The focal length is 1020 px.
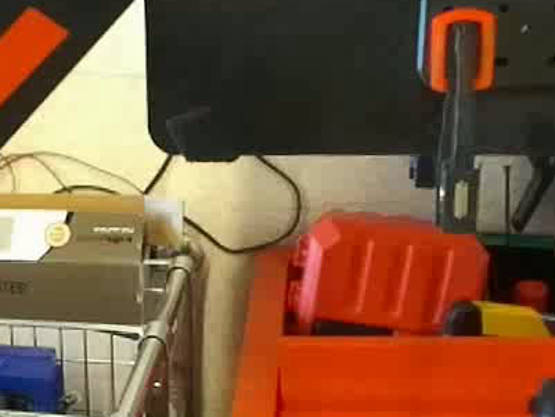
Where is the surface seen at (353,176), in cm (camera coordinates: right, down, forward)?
(9.1, -3.8, 133.5)

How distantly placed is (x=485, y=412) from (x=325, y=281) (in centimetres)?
25.4

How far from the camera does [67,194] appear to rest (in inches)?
52.55

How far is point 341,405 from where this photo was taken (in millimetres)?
1042

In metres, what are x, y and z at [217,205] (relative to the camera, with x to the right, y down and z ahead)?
(-0.080, -0.004, 1.354)

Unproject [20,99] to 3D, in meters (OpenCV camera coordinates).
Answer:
(-0.076, -0.033, 0.296)

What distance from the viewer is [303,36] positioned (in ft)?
2.243

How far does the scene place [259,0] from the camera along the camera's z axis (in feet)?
2.220

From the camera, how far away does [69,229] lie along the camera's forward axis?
127.0cm

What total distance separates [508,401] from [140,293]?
43.0 centimetres

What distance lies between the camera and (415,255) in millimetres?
1173

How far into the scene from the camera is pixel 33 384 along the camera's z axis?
1001mm

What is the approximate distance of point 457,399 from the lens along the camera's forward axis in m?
1.019

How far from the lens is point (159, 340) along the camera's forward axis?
1113 millimetres
